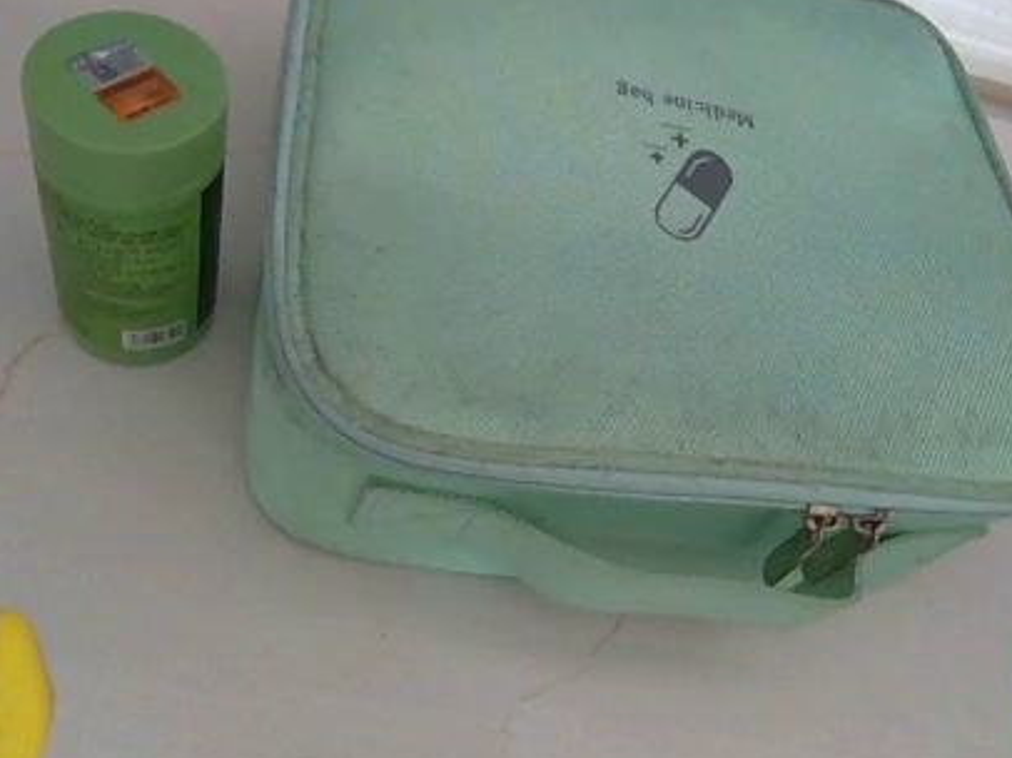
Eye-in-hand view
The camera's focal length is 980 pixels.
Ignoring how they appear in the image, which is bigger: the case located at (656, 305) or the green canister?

The case.

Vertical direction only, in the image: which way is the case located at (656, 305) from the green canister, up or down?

Down.

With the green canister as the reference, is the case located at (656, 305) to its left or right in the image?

Right.

